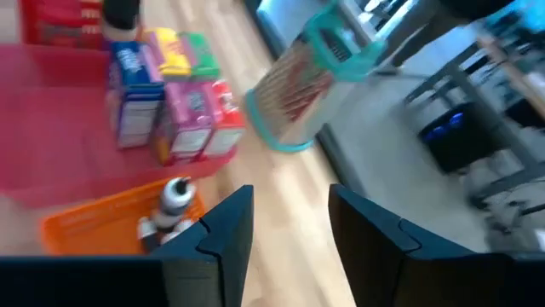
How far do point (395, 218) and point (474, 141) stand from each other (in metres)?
2.762

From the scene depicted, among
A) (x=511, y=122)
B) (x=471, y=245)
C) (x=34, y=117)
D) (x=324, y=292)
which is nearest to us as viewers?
(x=34, y=117)

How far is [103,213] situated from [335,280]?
339mm

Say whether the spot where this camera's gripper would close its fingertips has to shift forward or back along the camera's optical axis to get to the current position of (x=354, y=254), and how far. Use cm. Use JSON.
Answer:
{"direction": "back", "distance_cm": 2.6}

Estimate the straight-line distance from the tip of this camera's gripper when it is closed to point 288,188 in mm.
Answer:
378

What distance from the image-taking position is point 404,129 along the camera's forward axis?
2.594m

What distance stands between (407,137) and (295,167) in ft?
7.787

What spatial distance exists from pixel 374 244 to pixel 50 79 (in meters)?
0.453

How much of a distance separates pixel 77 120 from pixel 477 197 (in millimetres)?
3008

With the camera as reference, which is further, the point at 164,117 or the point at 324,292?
the point at 324,292

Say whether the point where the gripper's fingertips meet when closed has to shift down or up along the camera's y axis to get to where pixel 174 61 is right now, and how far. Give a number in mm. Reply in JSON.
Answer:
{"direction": "up", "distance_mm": 128}

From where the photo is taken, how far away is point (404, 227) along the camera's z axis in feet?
0.232

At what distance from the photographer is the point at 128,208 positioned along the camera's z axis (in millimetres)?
324

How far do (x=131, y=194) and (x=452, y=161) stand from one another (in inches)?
108.30

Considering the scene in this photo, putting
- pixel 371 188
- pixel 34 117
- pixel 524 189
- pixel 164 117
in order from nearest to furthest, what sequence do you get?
pixel 164 117 < pixel 34 117 < pixel 371 188 < pixel 524 189

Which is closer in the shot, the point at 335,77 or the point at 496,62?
the point at 335,77

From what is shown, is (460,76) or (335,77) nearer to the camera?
(335,77)

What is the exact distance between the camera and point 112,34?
0.370 meters

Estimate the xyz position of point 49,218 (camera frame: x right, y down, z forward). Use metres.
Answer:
(-0.206, 0.062, 0.256)

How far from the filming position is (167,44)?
1.123ft

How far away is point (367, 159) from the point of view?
2091 millimetres

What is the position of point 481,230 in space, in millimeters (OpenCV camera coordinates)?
(1780, 667, 2322)

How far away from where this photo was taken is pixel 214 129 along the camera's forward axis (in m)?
0.320

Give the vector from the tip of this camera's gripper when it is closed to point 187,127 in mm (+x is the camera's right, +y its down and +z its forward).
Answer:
(-101, -45, 190)

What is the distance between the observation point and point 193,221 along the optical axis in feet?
1.140

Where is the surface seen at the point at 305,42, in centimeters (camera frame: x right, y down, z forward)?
(5.2, -16.9, 42.7)

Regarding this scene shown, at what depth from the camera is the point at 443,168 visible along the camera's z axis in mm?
2492
